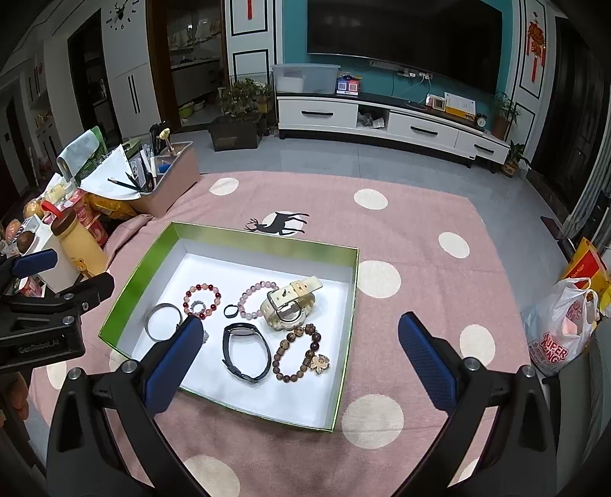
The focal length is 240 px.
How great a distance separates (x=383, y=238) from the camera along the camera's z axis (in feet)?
1.287

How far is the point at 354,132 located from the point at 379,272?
159.0 cm

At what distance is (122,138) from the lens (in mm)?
2176

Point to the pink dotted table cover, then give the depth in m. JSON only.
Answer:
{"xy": [420, 229], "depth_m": 0.408}

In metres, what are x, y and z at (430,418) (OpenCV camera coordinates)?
(0.152, 0.200, 0.193)

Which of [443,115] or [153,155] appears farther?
[443,115]

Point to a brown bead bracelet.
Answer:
(302, 355)

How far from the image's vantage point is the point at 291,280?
0.332 meters

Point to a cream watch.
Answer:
(290, 306)

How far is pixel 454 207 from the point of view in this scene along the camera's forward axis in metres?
0.459

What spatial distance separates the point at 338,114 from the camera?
4.977ft

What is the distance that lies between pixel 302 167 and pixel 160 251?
127.7 cm

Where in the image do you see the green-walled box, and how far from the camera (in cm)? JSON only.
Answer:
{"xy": [244, 239], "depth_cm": 30.6}

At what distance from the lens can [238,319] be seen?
11.49 inches

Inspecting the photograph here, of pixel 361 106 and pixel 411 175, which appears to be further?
pixel 361 106

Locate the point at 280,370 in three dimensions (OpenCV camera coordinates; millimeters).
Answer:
(-26, 142, 247)

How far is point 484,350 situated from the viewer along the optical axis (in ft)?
0.791

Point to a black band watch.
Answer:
(246, 354)

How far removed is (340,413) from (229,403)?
0.125 metres

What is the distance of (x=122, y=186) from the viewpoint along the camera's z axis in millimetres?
359

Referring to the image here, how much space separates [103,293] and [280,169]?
4.653 feet

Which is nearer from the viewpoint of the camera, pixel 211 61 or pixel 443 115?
pixel 443 115
